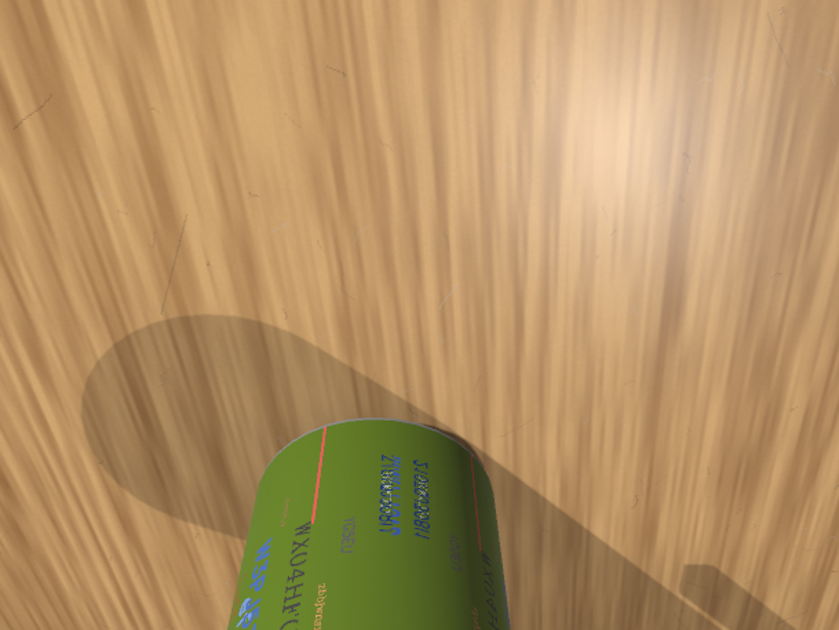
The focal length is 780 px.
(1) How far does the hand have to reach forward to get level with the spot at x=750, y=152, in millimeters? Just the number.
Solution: 119
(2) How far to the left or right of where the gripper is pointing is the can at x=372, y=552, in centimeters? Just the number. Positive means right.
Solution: -1.3
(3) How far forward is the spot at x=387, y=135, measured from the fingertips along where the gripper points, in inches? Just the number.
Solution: 4.6
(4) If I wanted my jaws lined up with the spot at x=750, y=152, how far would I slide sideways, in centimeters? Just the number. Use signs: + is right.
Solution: 7.8
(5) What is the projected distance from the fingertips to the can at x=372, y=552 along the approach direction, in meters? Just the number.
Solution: 0.067
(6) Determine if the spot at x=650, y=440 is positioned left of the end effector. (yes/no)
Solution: No.
